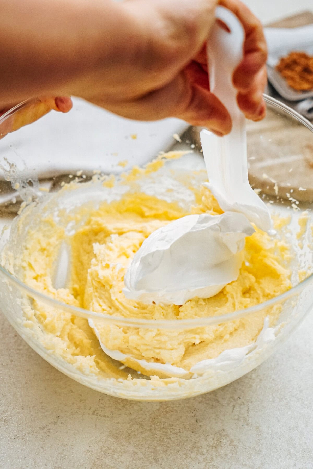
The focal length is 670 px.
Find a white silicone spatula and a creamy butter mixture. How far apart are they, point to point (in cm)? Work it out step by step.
White silicone spatula: pixel (235, 141), depth ≈ 46.8 cm
Creamy butter mixture: pixel (107, 286), depth ≈ 54.7 cm
Gap in the image plane ≈ 14.4 cm
Depth gap = 54.7 - 46.8 = 7.9 cm
Straight-line distance = √(gap in the image plane² + depth gap²) = √(14.4² + 7.9²) = 16.4 cm
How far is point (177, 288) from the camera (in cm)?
51.4
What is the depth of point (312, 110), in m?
0.709
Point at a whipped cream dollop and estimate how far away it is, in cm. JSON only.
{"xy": [188, 259], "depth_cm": 52.8}
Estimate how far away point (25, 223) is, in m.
0.579
